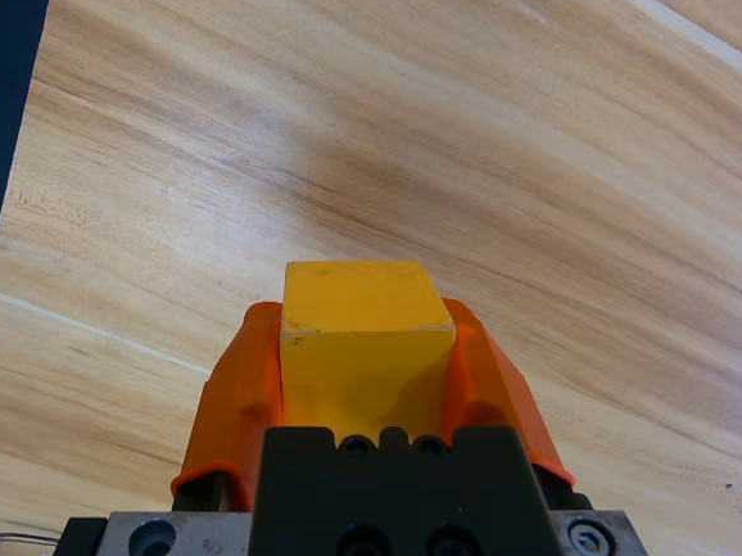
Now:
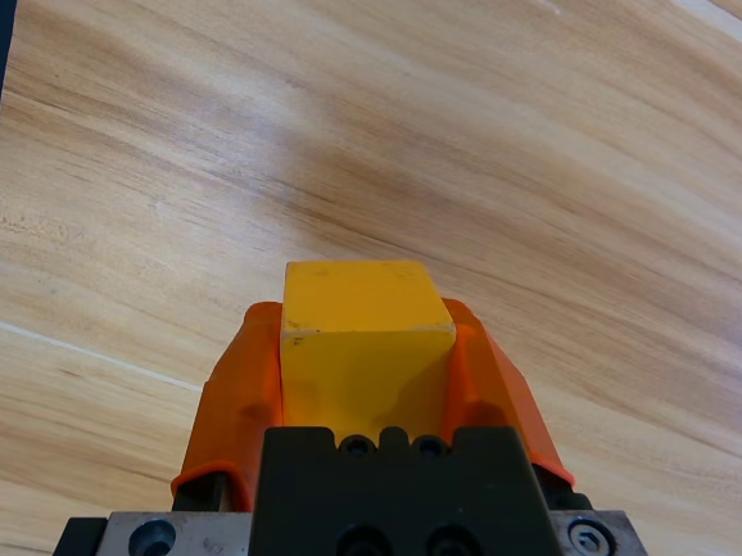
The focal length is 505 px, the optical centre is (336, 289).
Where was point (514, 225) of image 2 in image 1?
[502, 218]
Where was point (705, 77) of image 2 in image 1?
[678, 84]
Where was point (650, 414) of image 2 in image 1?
[632, 405]
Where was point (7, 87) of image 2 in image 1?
[35, 77]
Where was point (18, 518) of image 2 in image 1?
[22, 494]
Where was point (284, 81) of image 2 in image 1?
[290, 78]
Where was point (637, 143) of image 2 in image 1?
[616, 143]
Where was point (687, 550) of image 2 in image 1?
[669, 543]
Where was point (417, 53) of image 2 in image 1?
[413, 55]
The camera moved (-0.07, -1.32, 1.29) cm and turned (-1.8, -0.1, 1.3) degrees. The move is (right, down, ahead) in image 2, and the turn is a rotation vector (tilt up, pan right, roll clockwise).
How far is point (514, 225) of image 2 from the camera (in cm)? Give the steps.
In image 1: (502, 218)
Lens distortion: small
Corrected for the turn = (502, 218) rotated by (1.8, 0.1, -1.3) degrees = (502, 198)
Parallax in y = 198 - 225 = -27 px
Pixels from centre = 198 - 289 = -91 px
Depth = (focal length * move down - pixels from centre * move ahead) / parallax = (505 * (-1.32) - (-91) * 1.29) / (-27) = (-666.6 - (-117.39)) / (-27) = -549.21 / (-27) = 20.3 cm
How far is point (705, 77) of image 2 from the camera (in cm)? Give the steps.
In image 1: (678, 84)
Lens distortion: small
Corrected for the turn = (678, 84) rotated by (1.8, 0.1, -1.3) degrees = (679, 57)
Parallax in x = 679 - 705 = -26 px
Pixels from centre = 679 - 336 = 343 px
Depth = (focal length * move right - pixels from centre * move ahead) / parallax = (505 * (-0.07) - 343 * 1.29) / (-26) = (-35.35 - 442.47) / (-26) = -477.82 / (-26) = 18.4 cm
